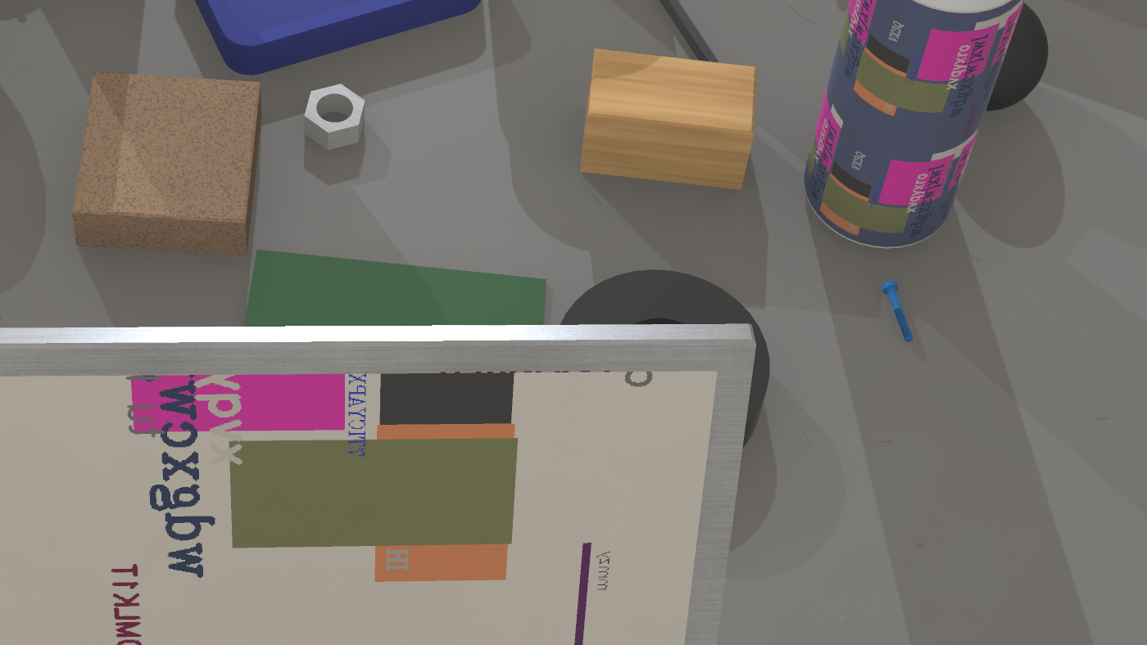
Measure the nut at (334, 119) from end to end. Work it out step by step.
Real span ≈ 2.3 cm
Opposite edges: (334, 85), (334, 147)
Span in pixels = 147 − 85 = 62 px
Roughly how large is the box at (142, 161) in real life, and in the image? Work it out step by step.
Real span ≈ 5.9 cm
Opposite edges: (80, 158), (255, 169)
Span in pixels = √((255 − 80)² + (169 − 158)²) = 175 px
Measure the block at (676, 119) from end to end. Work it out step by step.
Real span ≈ 5.7 cm
Opposite edges: (586, 109), (753, 128)
Span in pixels = √((753 − 586)² + (128 − 109)²) = 168 px
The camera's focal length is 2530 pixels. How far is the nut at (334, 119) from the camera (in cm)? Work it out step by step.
Depth = focal length × real span ÷ span in pixels = 2530 × 2.3 ÷ 62 = 93.9 cm
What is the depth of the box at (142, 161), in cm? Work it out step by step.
Depth = focal length × real span ÷ span in pixels = 2530 × 5.9 ÷ 175 = 85.3 cm
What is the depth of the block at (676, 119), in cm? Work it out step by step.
Depth = focal length × real span ÷ span in pixels = 2530 × 5.7 ÷ 168 = 85.8 cm
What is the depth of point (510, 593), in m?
0.670
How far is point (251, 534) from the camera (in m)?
0.649
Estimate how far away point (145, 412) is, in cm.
62.1
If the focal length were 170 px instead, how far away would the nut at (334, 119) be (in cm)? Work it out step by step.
Depth = focal length × real span ÷ span in pixels = 170 × 2.3 ÷ 62 = 6.3 cm
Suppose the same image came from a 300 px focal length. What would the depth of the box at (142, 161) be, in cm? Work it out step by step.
Depth = focal length × real span ÷ span in pixels = 300 × 5.9 ÷ 175 = 10.1 cm
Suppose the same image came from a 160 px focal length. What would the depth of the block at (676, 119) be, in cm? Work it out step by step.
Depth = focal length × real span ÷ span in pixels = 160 × 5.7 ÷ 168 = 5.4 cm
